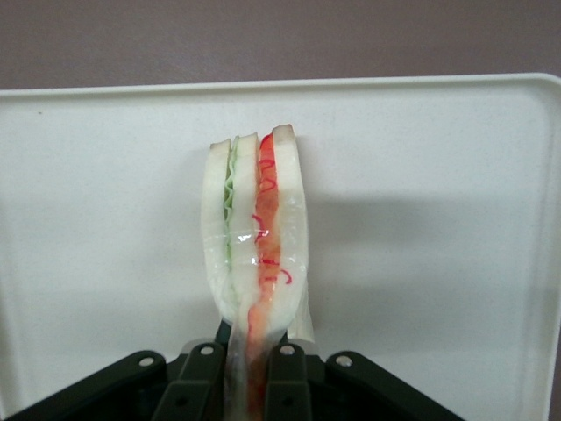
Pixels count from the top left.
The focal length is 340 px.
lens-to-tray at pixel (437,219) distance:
218 mm
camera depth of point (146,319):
231 mm
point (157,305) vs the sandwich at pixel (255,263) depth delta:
94 mm
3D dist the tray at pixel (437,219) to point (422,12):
124 mm
